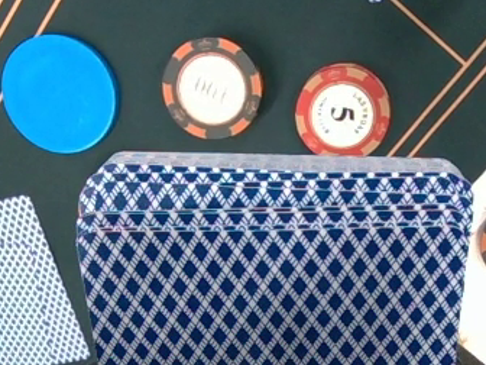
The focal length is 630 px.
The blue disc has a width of 5.0 centimetres.
